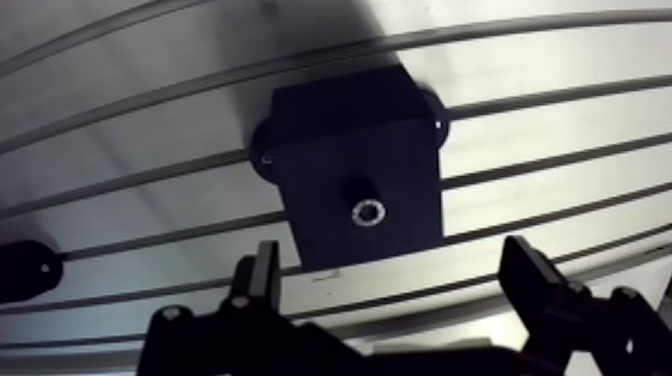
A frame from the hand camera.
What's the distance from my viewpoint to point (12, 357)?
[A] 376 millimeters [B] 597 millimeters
[A]
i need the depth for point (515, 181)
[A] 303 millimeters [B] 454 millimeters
[A]
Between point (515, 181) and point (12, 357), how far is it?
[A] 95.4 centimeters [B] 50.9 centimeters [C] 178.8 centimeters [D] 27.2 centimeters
[B]
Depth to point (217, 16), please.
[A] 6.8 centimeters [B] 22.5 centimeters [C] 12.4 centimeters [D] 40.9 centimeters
[B]
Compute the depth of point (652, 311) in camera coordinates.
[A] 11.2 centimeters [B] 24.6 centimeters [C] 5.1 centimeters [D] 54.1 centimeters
[A]
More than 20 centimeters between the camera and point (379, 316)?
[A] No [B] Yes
[B]
